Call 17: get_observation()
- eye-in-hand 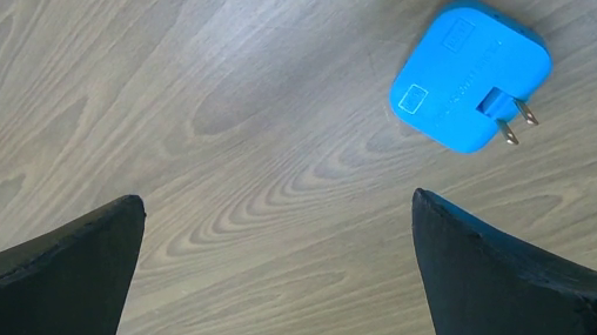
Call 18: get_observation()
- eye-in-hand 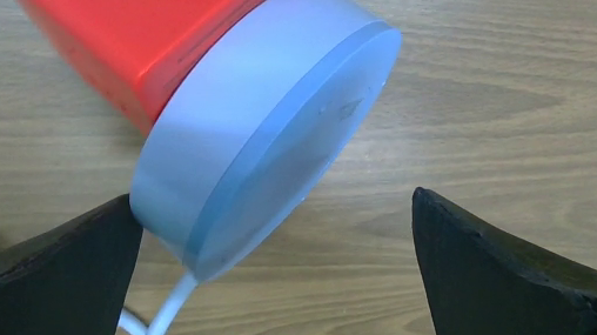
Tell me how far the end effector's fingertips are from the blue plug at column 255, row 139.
Around 4.7 cm, I'd say.
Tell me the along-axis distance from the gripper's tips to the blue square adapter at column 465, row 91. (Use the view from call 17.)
7.4 cm.
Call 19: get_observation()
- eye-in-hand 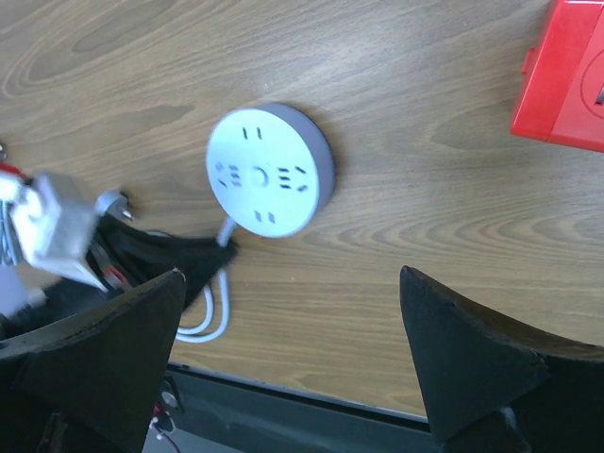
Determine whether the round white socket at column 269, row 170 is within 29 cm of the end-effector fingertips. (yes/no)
Yes
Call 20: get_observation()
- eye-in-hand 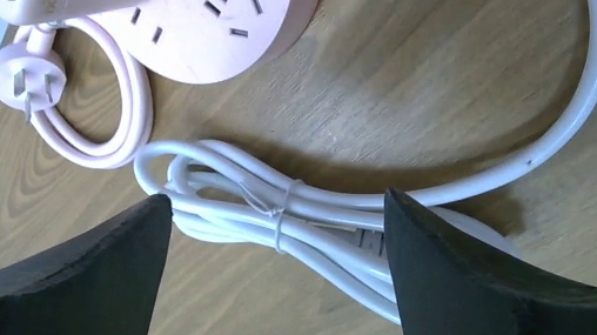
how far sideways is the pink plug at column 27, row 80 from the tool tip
Looks like 13.6 cm to the left.
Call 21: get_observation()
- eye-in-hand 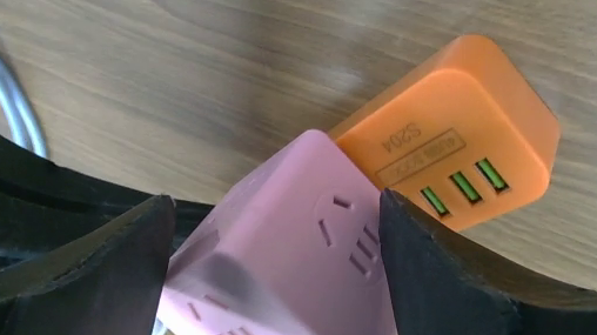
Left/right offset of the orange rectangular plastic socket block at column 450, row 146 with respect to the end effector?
About 5.2 cm to the right, I think.
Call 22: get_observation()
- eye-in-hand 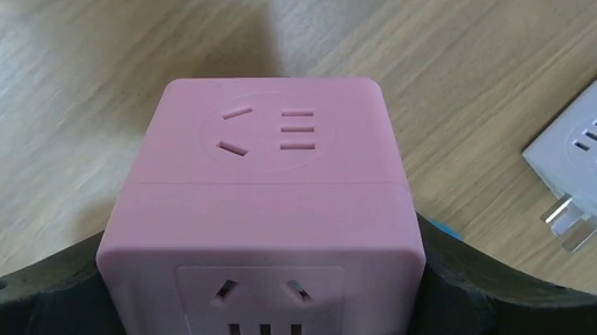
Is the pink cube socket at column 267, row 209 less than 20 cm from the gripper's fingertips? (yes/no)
Yes
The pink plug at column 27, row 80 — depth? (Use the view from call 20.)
Estimated at 24.7 cm.
